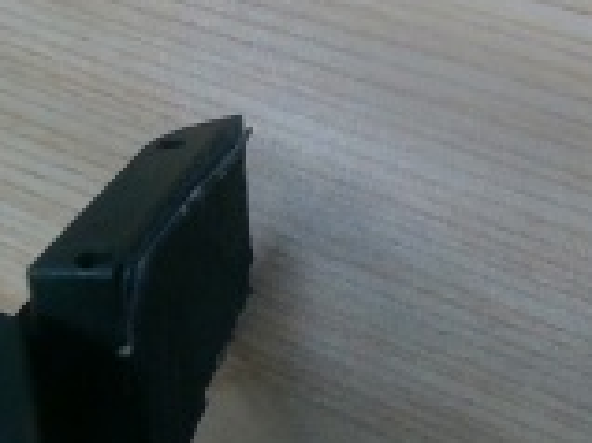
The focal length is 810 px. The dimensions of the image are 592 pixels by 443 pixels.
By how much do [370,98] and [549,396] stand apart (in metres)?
0.049

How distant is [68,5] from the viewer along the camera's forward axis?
133mm

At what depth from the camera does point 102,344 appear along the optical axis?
2.66 inches

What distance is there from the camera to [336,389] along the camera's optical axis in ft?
0.338

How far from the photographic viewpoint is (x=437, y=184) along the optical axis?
0.366 ft

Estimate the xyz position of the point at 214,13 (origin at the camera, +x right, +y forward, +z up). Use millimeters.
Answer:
(-13, 129, 33)

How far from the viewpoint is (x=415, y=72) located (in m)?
0.119

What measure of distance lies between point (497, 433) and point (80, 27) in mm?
87

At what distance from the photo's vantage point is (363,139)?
0.116m

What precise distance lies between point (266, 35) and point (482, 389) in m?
0.062

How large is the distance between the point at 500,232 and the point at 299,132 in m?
0.032

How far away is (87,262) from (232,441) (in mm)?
43

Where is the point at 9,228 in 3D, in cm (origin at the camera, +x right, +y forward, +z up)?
(-3.8, 11.8, -0.1)

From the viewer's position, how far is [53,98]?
0.413 feet

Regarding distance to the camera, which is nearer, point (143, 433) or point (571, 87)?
point (143, 433)

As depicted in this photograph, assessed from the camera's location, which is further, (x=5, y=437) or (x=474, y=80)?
(x=474, y=80)

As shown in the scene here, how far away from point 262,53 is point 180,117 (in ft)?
0.051

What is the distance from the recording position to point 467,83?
0.384 feet

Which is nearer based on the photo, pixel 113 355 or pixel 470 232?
pixel 113 355

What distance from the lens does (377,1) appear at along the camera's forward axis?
12.5 centimetres

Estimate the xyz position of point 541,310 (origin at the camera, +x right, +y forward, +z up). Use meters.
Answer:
(0.032, 0.102, -0.012)
